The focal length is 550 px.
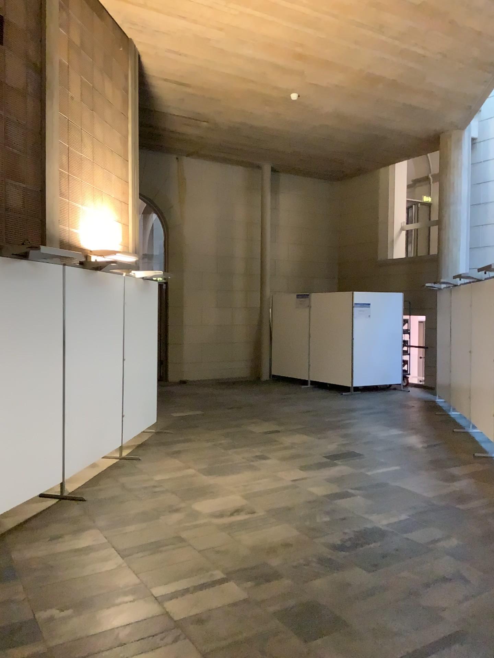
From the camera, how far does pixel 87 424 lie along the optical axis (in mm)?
4941

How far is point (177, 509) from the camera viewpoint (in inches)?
166

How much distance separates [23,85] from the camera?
440 cm

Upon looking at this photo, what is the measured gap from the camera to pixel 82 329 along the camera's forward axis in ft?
15.7

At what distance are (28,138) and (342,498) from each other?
3.89 meters

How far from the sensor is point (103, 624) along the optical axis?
270 cm

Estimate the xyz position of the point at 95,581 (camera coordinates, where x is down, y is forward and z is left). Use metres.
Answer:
(1.48, 3.11, 0.86)

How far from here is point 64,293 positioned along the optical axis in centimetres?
447

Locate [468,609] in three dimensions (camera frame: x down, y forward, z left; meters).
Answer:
(1.52, 2.89, -1.17)

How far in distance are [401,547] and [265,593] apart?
1.08 meters

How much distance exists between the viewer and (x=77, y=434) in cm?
474

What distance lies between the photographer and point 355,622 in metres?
2.75

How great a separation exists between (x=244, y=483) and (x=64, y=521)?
155cm

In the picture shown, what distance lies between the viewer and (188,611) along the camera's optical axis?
2811 millimetres

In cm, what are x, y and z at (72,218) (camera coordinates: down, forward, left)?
(-94, 495, 158)

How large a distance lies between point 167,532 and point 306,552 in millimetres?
975
